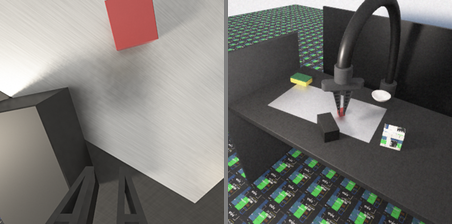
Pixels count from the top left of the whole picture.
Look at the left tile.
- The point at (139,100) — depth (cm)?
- 14.0 cm from the camera.
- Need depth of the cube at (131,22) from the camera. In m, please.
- 0.095 m.
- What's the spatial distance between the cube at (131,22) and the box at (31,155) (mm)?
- Around 103 mm.
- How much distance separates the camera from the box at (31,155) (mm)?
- I'd estimate 101 mm.
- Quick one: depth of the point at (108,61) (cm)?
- I'd say 13.1 cm.
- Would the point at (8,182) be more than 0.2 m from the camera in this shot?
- No
